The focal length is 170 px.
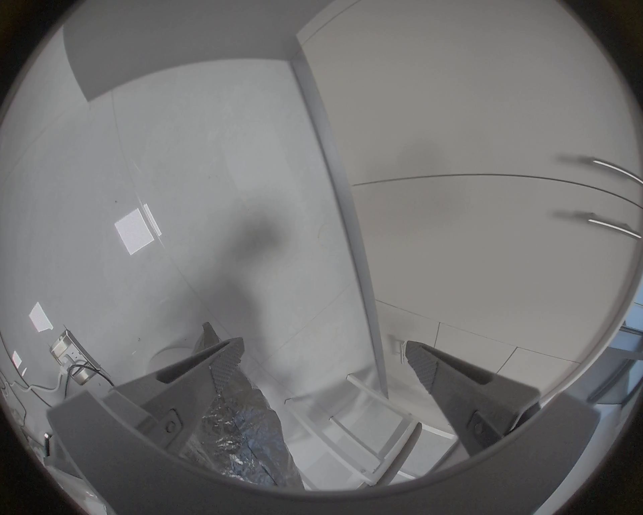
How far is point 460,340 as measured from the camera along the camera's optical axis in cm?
37.4

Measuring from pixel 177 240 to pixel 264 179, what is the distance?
0.760 feet

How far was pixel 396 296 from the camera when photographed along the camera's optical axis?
0.490 meters

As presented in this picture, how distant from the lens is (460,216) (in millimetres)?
254

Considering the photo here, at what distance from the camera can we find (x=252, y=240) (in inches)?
15.03

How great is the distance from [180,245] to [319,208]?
0.363 metres

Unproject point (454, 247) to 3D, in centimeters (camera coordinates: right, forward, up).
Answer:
(26.4, 29.0, 2.1)

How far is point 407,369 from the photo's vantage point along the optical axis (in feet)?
2.166

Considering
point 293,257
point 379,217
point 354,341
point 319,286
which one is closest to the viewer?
point 379,217

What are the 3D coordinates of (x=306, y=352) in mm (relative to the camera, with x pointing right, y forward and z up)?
(-50, 558, -328)

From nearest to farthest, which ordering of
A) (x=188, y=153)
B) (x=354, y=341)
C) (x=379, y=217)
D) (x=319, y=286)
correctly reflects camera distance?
(x=188, y=153), (x=379, y=217), (x=319, y=286), (x=354, y=341)

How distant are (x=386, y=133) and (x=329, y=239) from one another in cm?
33.4

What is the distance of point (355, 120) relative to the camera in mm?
294

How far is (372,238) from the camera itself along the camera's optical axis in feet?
1.457

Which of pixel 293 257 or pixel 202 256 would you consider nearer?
pixel 202 256

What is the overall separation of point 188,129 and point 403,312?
0.724 m

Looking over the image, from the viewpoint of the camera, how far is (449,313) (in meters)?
0.370

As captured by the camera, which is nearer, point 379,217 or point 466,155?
point 466,155

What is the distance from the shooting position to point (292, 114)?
37.7 cm

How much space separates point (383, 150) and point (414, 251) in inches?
9.00

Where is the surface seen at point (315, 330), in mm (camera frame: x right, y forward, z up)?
(-18, 569, -247)

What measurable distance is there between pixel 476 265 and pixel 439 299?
139mm

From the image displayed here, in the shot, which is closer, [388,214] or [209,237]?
[209,237]
